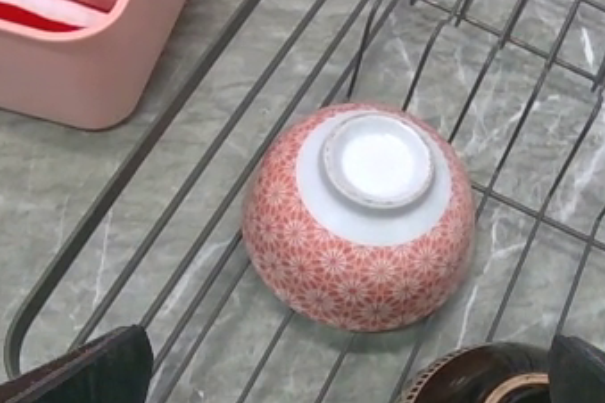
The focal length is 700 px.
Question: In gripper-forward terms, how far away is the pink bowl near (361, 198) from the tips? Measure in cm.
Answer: 12.5 centimeters along the approach axis.

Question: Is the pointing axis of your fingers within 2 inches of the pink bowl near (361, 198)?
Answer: No

